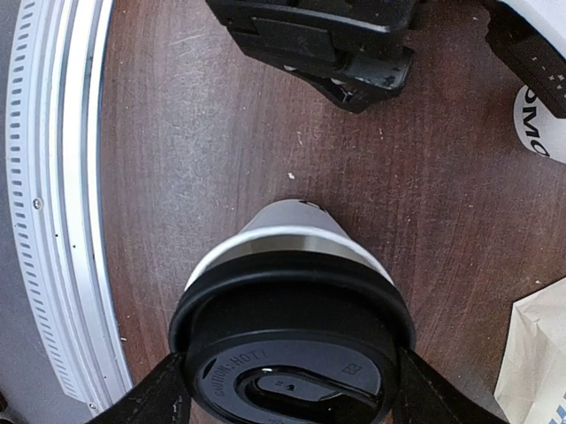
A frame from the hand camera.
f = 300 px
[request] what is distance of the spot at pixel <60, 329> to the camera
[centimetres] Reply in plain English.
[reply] Relative to the camera, the spot at pixel <60, 329> sits at a depth of 25.0 cm.
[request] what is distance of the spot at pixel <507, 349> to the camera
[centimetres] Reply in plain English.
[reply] Relative to the camera, the spot at pixel <507, 349> sits at a depth of 23.9 cm.
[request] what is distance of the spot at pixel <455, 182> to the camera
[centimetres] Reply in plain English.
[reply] Relative to the camera, the spot at pixel <455, 182> sits at a depth of 20.3 cm.
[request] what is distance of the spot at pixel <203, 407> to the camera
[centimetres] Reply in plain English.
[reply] Relative to the camera, the spot at pixel <203, 407> sits at a depth of 8.9 cm.
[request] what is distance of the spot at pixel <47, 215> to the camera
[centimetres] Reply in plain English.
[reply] Relative to the camera, the spot at pixel <47, 215> sits at a depth of 21.6 cm.
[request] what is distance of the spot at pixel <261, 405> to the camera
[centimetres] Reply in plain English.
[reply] Relative to the camera, the spot at pixel <261, 405> sits at a depth of 8.7 cm.
